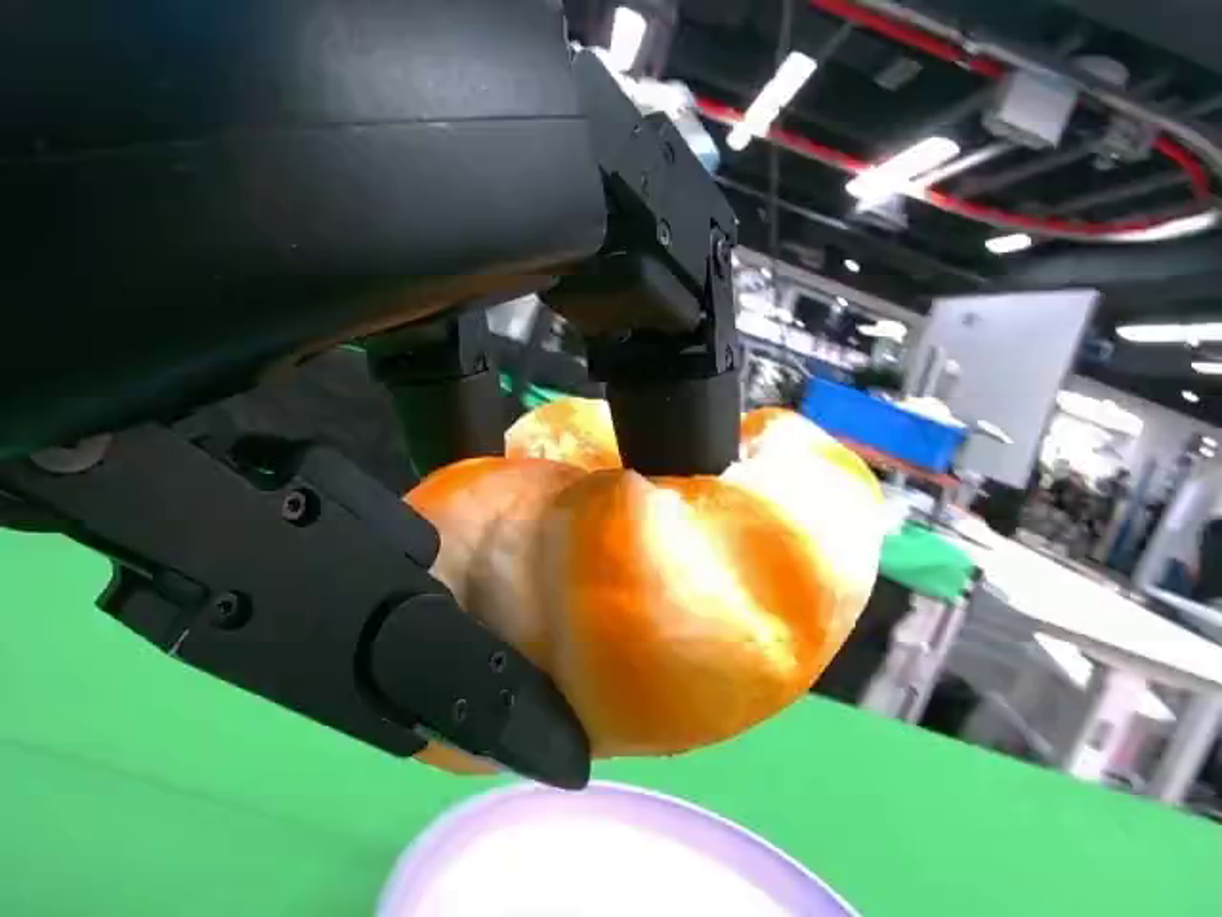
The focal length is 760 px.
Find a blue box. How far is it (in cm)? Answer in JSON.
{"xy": [846, 411], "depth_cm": 114.4}
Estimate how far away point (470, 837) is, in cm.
28.7
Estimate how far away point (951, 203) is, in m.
5.404
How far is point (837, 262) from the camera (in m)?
5.942
